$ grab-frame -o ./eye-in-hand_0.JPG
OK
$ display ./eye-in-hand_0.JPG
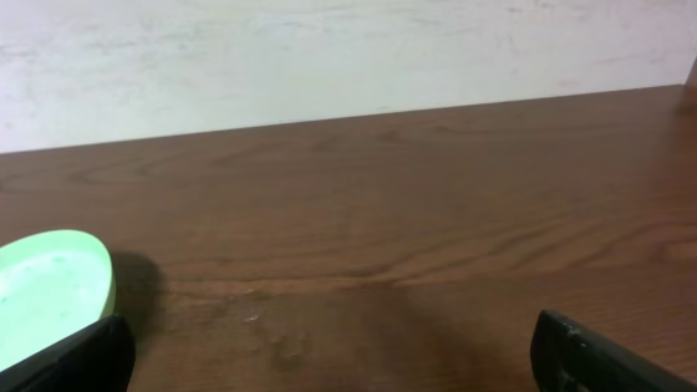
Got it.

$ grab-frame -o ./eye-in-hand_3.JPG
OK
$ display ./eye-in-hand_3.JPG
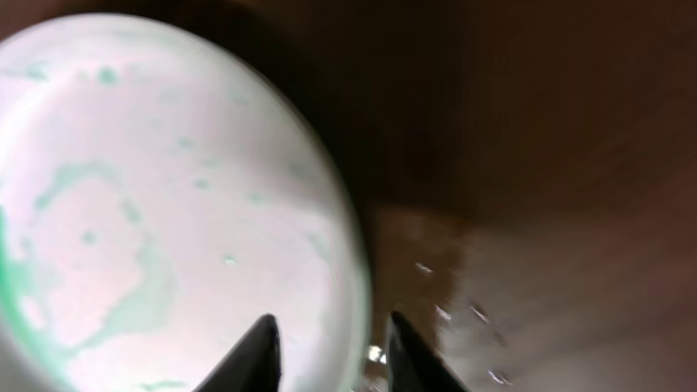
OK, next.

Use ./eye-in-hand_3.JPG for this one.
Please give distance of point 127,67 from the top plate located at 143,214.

5.6 centimeters

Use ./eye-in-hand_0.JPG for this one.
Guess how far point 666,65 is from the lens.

63.2 centimeters

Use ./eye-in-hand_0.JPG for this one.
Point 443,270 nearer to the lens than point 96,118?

yes

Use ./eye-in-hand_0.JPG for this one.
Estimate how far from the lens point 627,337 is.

28.0 centimeters

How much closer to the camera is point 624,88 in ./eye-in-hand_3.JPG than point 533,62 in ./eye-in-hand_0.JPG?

48.2 centimeters

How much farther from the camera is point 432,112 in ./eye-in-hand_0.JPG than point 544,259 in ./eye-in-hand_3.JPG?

48.1 centimeters

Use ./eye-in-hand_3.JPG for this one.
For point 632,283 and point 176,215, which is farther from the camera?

point 176,215

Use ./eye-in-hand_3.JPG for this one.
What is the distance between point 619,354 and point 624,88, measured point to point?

8.4 centimeters

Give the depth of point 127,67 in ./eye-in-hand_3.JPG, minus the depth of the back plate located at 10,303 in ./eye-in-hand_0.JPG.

-15.8 centimeters

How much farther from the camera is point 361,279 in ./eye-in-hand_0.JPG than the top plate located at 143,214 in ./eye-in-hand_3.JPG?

18.2 centimeters

